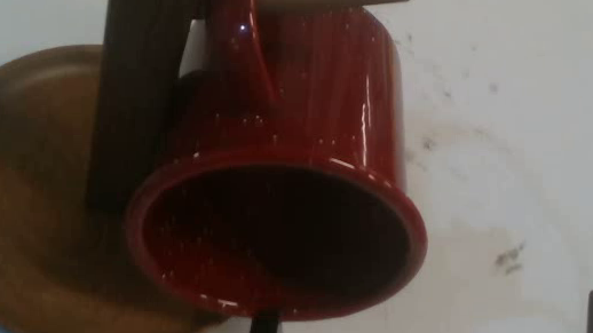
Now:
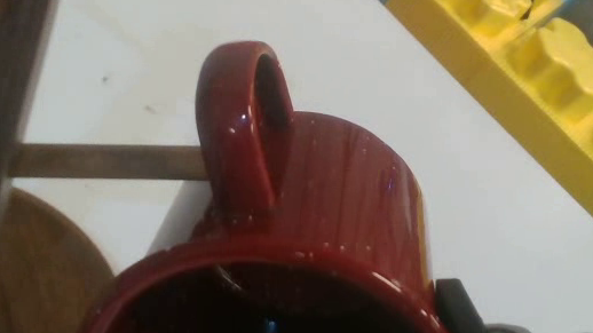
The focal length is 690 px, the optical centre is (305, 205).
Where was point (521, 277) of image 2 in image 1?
out of view
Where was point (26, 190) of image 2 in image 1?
hidden
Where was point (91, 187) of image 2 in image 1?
hidden
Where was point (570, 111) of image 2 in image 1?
out of view
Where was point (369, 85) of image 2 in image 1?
out of view
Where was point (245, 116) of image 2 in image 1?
moved
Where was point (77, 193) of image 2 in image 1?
hidden
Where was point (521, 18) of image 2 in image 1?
out of view
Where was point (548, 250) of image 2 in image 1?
out of view
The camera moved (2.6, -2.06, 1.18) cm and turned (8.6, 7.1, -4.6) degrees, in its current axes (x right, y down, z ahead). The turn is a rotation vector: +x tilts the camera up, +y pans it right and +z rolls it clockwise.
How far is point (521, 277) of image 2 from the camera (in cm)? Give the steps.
Same point in image 1: out of view, so can't triangulate
Estimated depth ≈ 50.2 cm
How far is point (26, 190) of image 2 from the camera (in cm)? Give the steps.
Same point in image 1: hidden, so can't triangulate
Estimated depth ≈ 34.8 cm
